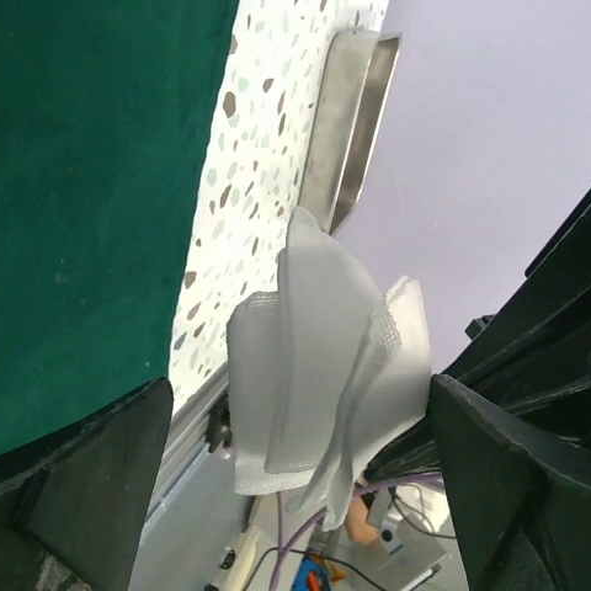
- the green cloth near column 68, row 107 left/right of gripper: Left.
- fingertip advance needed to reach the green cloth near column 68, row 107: 9.9 cm.
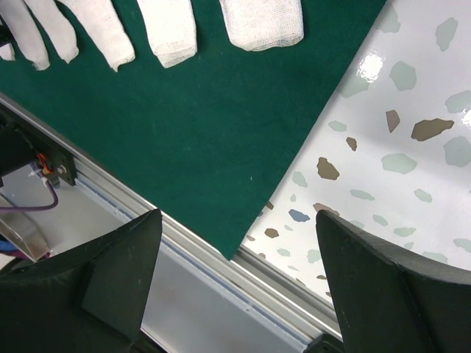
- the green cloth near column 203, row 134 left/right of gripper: Left.
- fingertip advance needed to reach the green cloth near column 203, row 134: 10.9 cm.
